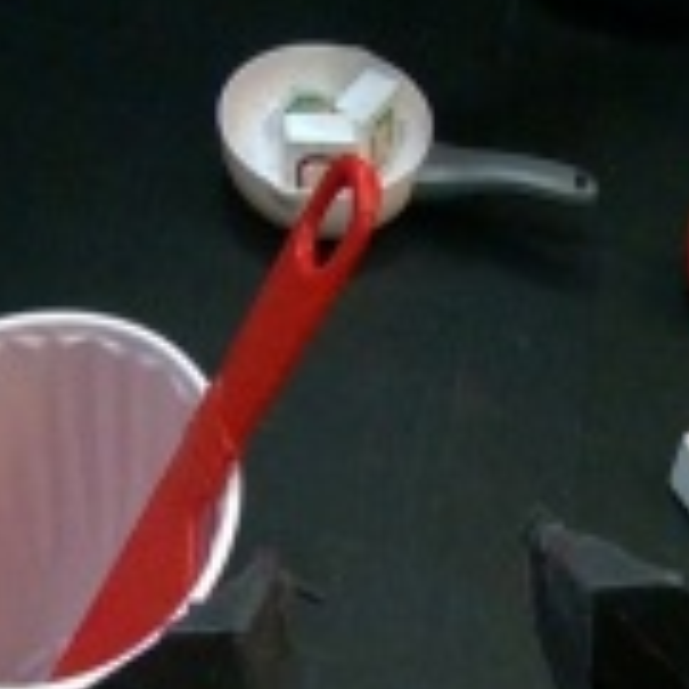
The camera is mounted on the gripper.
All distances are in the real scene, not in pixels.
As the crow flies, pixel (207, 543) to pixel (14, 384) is 7.0 cm.
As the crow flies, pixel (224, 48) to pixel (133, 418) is 36.7 cm.
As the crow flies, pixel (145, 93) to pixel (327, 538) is 27.3 cm.
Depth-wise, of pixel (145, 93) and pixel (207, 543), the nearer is pixel (207, 543).
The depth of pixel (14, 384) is 24.4 cm.
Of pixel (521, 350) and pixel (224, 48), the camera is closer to pixel (521, 350).
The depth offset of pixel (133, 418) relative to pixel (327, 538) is -11.1 cm.
